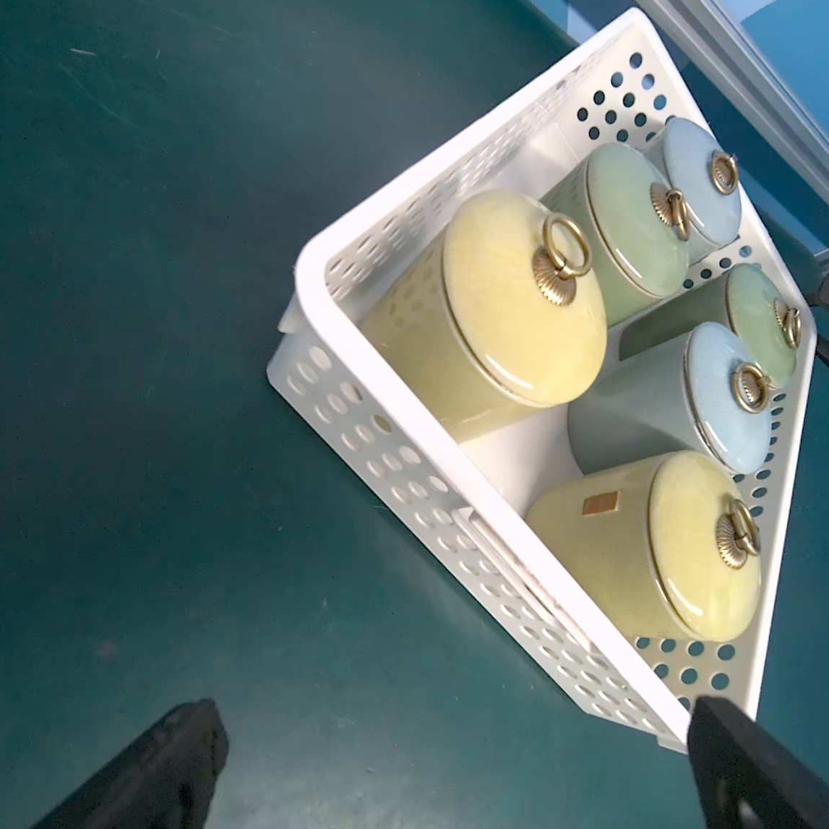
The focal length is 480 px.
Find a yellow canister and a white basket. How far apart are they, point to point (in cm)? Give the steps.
Yellow canister: pixel (489, 324), depth ≈ 16.7 cm
White basket: pixel (460, 493), depth ≈ 15.9 cm
Offset across the image ≈ 5.4 cm
Depth offset = 16.7 - 15.9 = 0.8 cm
Total distance = sqrt(offset across the image^2 + depth offset^2) = sqrt(5.4^2 + 0.8^2) = 5.5 cm
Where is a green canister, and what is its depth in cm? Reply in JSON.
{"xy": [614, 194], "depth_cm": 23.3}
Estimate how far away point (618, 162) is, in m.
0.24
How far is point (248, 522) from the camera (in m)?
0.19
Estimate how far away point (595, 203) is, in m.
0.23
